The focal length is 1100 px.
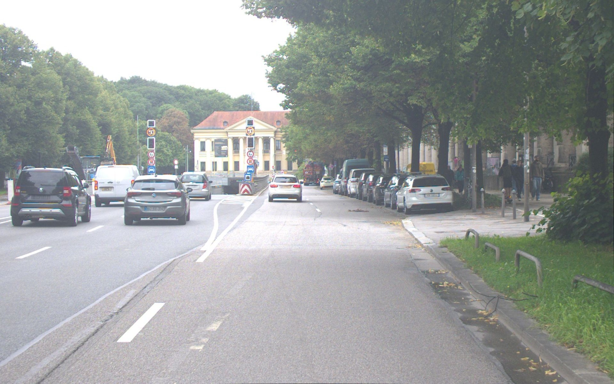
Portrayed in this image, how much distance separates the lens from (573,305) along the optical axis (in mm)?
10091

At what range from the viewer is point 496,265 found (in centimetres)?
1581

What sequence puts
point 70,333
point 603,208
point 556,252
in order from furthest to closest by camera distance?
point 603,208 → point 556,252 → point 70,333

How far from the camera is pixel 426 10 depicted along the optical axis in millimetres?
21013

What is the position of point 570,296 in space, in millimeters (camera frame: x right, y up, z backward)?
(2458, -997, -10153)

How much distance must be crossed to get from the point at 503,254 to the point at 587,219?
2735 mm

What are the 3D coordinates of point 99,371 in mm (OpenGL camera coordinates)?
(-1579, -1398, -8432)

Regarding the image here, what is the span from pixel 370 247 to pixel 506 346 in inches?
504

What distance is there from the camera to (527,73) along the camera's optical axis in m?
18.9

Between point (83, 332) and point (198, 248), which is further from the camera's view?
point (198, 248)

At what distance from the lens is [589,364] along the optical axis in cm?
843

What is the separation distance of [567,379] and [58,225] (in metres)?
24.4

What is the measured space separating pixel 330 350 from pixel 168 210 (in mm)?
21736

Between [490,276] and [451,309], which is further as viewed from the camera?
[490,276]

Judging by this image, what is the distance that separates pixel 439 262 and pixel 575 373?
11.0 metres

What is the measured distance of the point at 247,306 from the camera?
12.7m

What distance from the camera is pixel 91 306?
12.5 m

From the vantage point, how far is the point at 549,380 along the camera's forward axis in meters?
8.28

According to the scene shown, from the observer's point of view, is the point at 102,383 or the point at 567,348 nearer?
the point at 102,383

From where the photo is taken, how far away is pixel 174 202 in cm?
3086

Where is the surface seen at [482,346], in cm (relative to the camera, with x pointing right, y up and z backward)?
(160, -141, -987)

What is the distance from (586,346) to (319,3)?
9787 mm

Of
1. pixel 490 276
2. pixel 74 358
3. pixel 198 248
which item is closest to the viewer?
pixel 74 358
